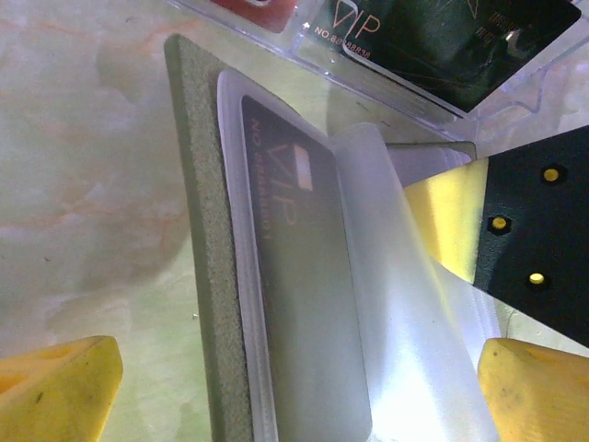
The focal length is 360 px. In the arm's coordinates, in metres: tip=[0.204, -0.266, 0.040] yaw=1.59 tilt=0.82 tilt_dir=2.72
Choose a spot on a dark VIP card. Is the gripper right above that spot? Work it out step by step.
Dark VIP card: at (456, 48)
Spot straight below the gripper: (298, 333)
Gap right in the image ≈ 0.066 m
Gap up in the image ≈ 0.105 m
Image right, in the arm's axes = (cos(yaw), sin(yaw)) = (cos(1.59), sin(1.59)) = (-0.019, 1.000)
Image up, in the arm's axes = (-sin(yaw), cos(yaw)) = (-1.000, -0.019)
Move = gap right × image right + gap up × image up = 0.066 × (-0.019, 1.000) + 0.105 × (-1.000, -0.019) = (-0.106, 0.064) m
New position = tip + move = (0.204, -0.266) + (-0.106, 0.064) = (0.098, -0.202) m
Distance to move = √((-0.106)² + 0.064²) = 0.124 m
Lined up (within 0.02 m)? 0.124 ≥ 0.02, so no
